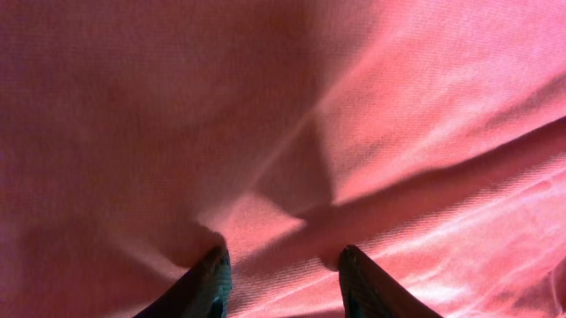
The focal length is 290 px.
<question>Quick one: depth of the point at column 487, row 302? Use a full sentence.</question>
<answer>Looking through the camera, the point at column 487, row 302 is about 15.7 cm away.</answer>
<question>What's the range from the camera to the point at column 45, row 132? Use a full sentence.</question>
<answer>The point at column 45, row 132 has a depth from the camera of 6.8 cm.</answer>
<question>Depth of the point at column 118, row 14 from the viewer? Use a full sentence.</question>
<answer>Seen from the camera, the point at column 118, row 14 lies at a depth of 6.3 cm.</answer>
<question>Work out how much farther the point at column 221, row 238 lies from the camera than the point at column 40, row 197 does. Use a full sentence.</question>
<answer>Relative to the camera, the point at column 221, row 238 is deeper than the point at column 40, row 197 by 2.1 cm.</answer>
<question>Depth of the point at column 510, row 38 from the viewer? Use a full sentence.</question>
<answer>Relative to the camera, the point at column 510, row 38 sits at a depth of 9.6 cm.</answer>
